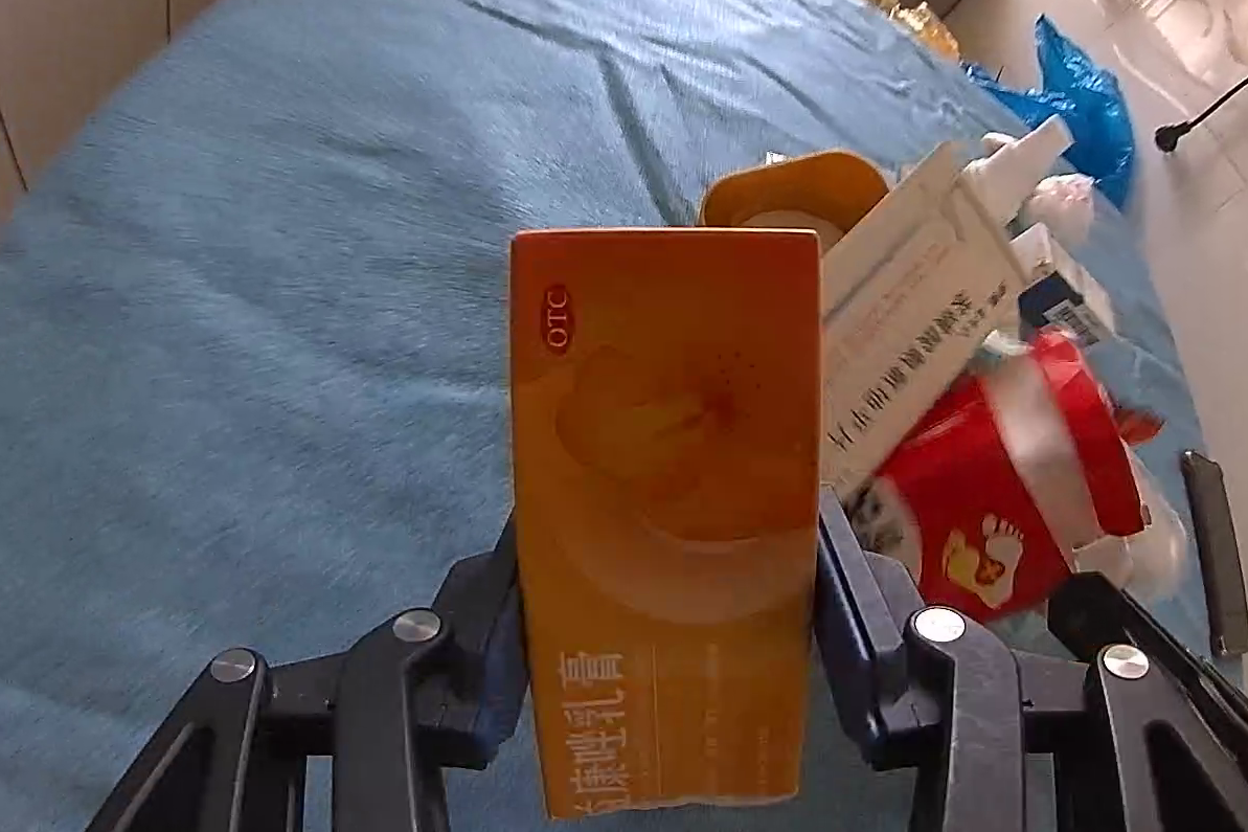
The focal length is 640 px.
(1) Horizontally in the photo, is the path from the white carton seen at 915,309 to the upright orange medicine box seen at 667,433 to the right or to the left?
A) left
B) right
Solution: A) left
(2) Check this for me: is the upright orange medicine box seen at 667,433 narrower than 0.09 m?
A) No
B) Yes
Solution: B) Yes
(3) Is the white carton seen at 915,309 at a larger or smaller distance from the camera than the upright orange medicine box seen at 667,433? Choose farther or closer.
A) farther
B) closer
Solution: A) farther
